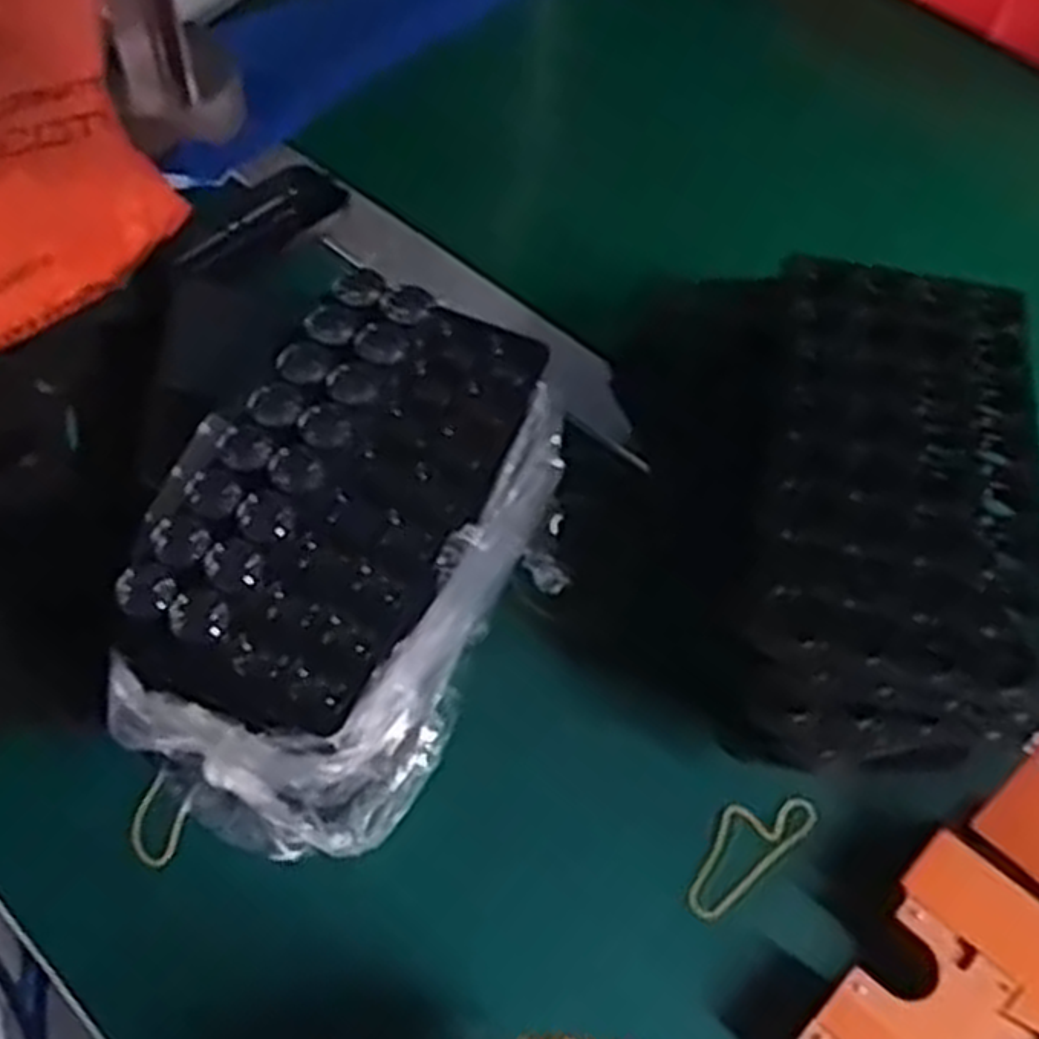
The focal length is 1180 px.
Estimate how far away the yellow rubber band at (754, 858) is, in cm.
49.3
